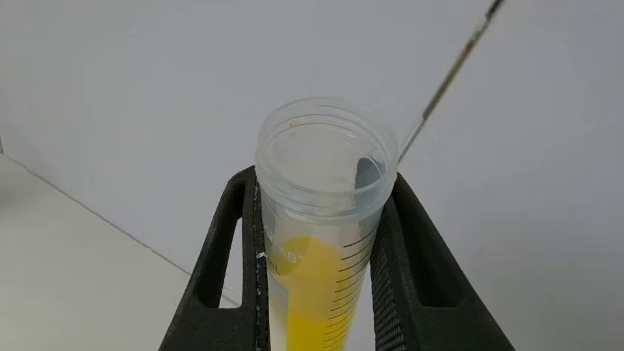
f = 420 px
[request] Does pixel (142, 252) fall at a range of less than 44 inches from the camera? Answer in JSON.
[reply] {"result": true}
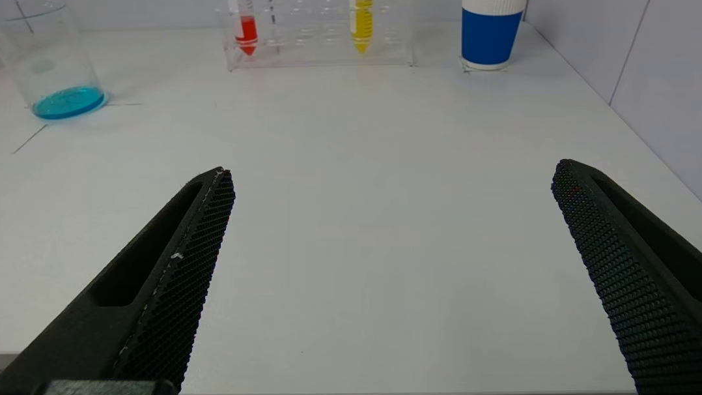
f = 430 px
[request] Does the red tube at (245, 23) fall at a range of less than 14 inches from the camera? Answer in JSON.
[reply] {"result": false}
